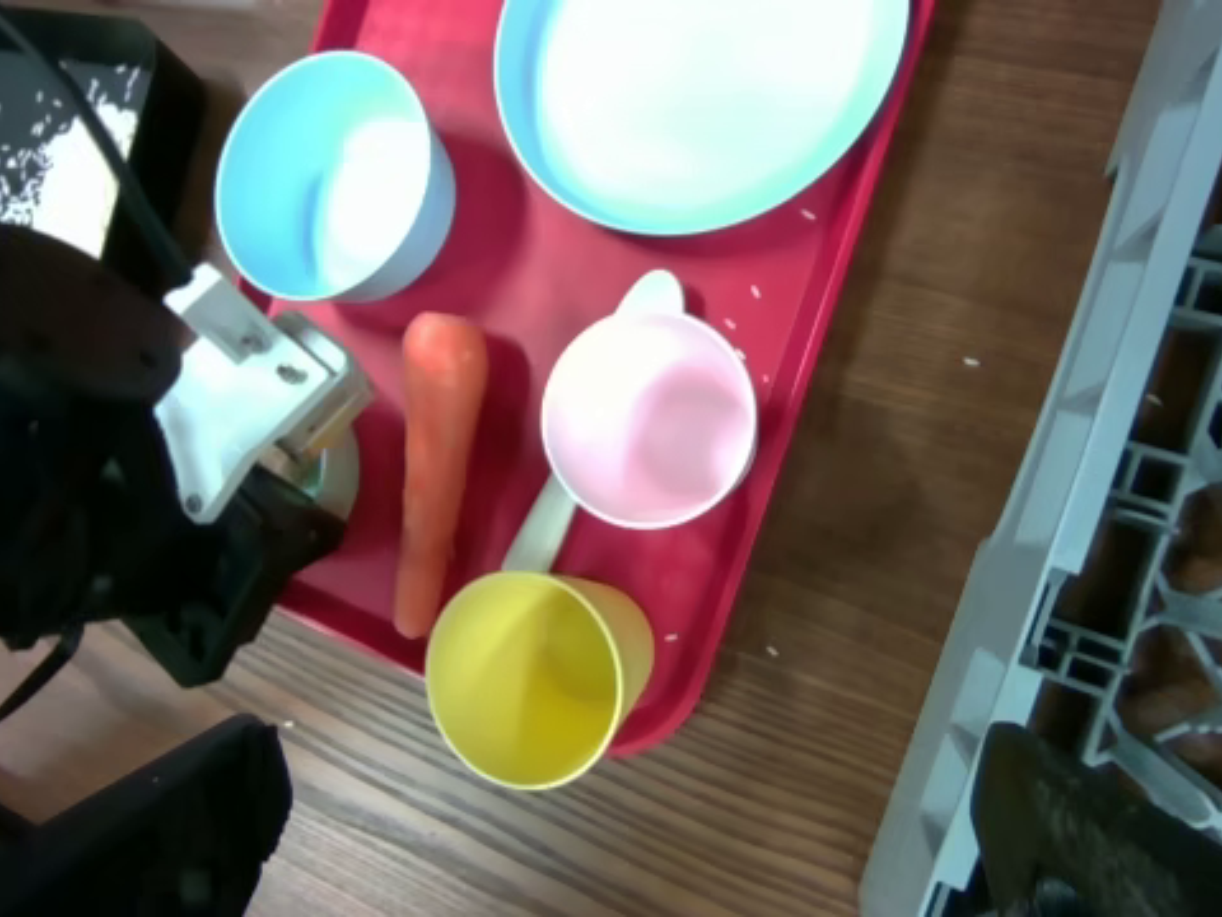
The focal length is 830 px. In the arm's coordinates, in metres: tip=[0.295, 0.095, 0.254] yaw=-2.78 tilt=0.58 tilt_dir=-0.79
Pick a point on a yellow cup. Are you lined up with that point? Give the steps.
Yellow cup: at (540, 638)
Going straight down, the gripper lands at: (790, 600)
Error right in the image ≈ -0.102 m
Error up in the image ≈ -0.016 m
Image right, in the arm's axes = (cos(yaw), sin(yaw)) = (cos(-2.78), sin(-2.78)) = (-0.935, -0.354)
Image up, in the arm's axes = (-sin(yaw), cos(yaw)) = (0.354, -0.935)
Move = error right × image right + error up × image up = -0.102 × (-0.935, -0.354) + (-0.016) × (0.354, -0.935) = (0.090, 0.051) m
Target = tip + move = (0.295, 0.095) + (0.090, 0.051) = (0.385, 0.146) m
Length of the move = √(0.090² + 0.051²) = 0.103 m
Lined up (within 0.02 m)? 0.103 ≥ 0.02, so no
